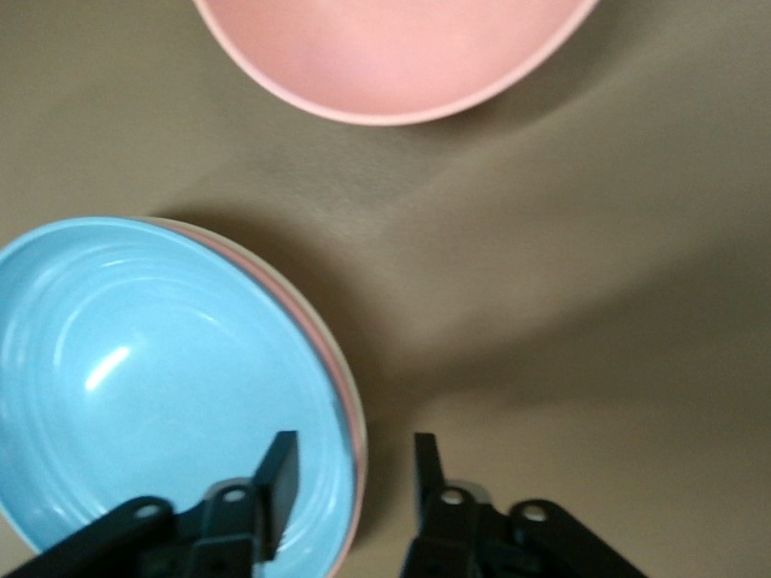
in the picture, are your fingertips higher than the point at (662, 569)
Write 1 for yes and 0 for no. 1.
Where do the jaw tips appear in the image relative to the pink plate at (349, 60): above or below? In the image, the jaw tips are below the pink plate at (349, 60).
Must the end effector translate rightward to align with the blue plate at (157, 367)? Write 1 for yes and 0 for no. 0
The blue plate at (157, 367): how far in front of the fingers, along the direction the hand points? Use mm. I'd say 65mm.
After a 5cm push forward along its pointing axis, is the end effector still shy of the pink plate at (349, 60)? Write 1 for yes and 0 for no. 0
